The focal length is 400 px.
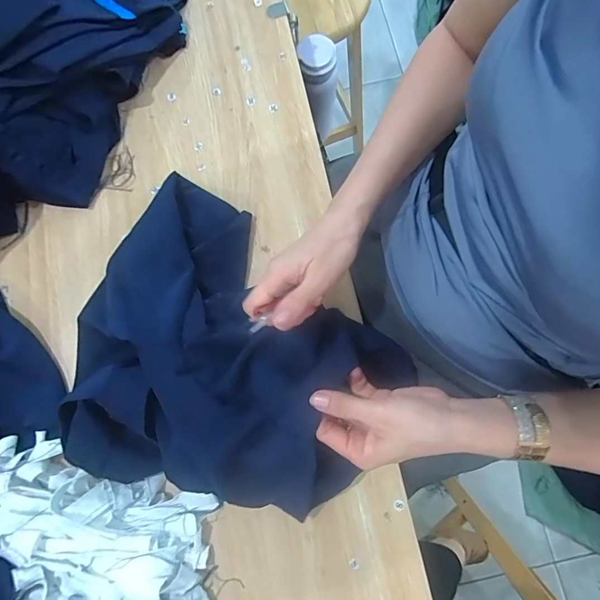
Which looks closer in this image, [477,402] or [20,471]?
[477,402]

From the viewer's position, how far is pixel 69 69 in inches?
17.58

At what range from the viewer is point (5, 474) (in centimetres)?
41.2

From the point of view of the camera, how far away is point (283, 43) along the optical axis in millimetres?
535

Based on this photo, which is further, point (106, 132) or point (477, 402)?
point (106, 132)

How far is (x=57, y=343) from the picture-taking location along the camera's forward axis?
470 mm

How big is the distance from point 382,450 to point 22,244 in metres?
0.486

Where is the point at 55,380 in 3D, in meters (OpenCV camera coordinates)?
(-0.280, 0.092, 0.456)

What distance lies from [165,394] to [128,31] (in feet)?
1.438

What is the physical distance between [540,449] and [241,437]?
241 millimetres

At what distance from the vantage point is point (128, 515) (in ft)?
1.333

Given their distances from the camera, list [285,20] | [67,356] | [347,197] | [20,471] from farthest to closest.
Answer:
[285,20] → [67,356] → [20,471] → [347,197]

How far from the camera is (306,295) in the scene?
31.5cm

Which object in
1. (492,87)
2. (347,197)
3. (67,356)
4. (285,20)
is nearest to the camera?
(492,87)

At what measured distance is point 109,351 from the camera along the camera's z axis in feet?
1.428

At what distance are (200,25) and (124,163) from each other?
0.731ft

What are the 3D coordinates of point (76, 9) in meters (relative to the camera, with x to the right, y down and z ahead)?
(-0.250, -0.325, 0.446)

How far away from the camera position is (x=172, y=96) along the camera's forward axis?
1.728ft

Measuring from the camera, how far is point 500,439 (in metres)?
0.298

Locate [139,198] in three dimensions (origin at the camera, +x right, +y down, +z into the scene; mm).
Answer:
(-202, -128, 502)

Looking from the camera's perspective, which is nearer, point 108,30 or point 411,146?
point 411,146

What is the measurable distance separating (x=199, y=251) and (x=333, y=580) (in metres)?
0.382

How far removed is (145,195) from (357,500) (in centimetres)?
44.1
